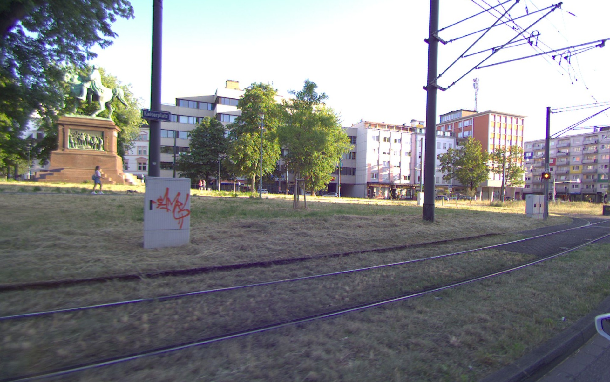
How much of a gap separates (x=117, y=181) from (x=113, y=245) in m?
24.0

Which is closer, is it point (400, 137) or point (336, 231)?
point (336, 231)

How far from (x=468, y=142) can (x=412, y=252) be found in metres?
75.7

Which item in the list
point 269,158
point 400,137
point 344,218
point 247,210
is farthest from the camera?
point 400,137

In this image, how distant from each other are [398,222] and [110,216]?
870cm

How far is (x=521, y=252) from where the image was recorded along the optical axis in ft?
25.1

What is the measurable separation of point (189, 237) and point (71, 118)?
2893 cm

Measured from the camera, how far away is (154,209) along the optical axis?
20.3ft

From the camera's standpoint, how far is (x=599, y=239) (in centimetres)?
1003

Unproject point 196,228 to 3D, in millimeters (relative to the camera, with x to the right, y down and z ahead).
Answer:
(-2650, 807, 7503)

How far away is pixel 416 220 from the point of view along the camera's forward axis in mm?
10774

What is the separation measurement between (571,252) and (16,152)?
53.2m

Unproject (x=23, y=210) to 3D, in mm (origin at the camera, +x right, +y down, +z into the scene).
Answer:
(-8424, 484, 9284)

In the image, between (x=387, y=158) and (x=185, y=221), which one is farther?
(x=387, y=158)

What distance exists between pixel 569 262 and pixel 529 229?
23.1 ft

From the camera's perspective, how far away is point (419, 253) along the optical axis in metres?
7.23

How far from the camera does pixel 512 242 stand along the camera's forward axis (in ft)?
29.8

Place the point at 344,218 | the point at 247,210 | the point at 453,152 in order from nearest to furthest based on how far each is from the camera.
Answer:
the point at 344,218 < the point at 247,210 < the point at 453,152

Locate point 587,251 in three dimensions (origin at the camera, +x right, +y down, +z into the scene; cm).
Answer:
(689, 137, 770)

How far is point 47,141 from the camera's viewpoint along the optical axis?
1608 inches

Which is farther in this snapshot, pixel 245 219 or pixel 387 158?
pixel 387 158

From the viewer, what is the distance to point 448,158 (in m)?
73.1

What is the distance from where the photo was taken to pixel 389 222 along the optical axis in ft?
33.6
